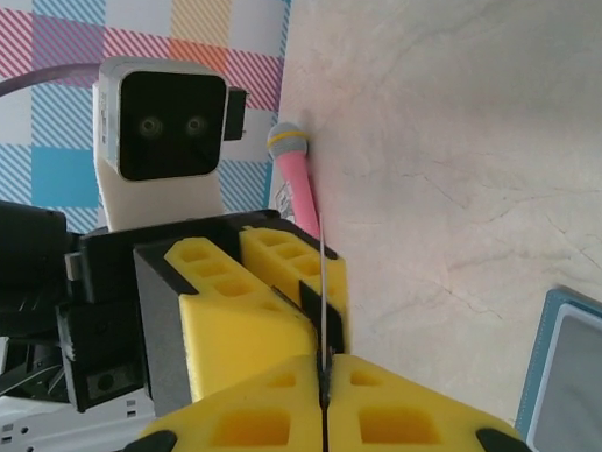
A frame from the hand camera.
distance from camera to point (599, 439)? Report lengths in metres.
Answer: 0.246
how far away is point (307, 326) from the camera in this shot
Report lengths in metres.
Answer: 0.127
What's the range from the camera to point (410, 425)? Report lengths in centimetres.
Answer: 7.1
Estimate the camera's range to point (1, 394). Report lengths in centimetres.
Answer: 28.4
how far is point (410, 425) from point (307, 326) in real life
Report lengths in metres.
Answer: 0.058
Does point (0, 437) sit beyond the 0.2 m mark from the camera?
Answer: Yes
